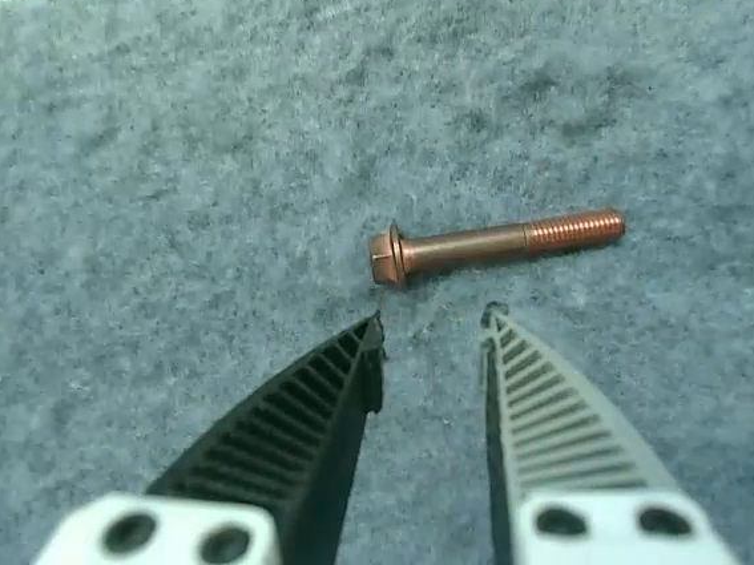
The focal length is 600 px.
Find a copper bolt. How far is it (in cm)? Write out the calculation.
Pixel: (494, 242)
Endpoints: (370, 261), (616, 210)
Size in pixels = sqrt((616 - 370)**2 + (261 - 210)**2) = 251 px
Actual size ~ 7.4 cm
Distance = focal length * actual size / size in pixels = 600 * 7.4 / 251 = 17.7 cm
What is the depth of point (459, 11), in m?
0.175
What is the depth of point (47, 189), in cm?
18.5
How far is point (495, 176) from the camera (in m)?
0.181
